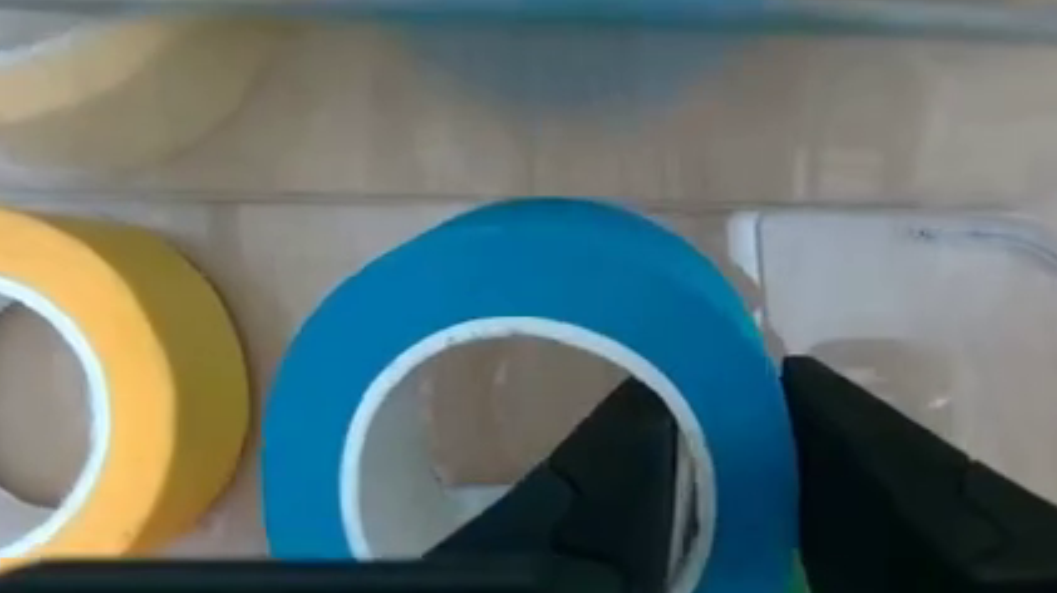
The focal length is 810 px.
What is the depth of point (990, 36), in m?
0.15
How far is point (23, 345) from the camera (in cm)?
14.4
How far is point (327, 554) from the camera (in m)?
0.09
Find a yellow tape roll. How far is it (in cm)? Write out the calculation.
Pixel: (99, 96)
Opposite edges: (61, 166), (65, 30)
Size in the image = √((65 - 61)² + (166 - 30)²) = 136 px
True size ≈ 2.5 cm
Distance = focal length × true size / size in the image = 810 × 2.5 / 136 = 14.9 cm
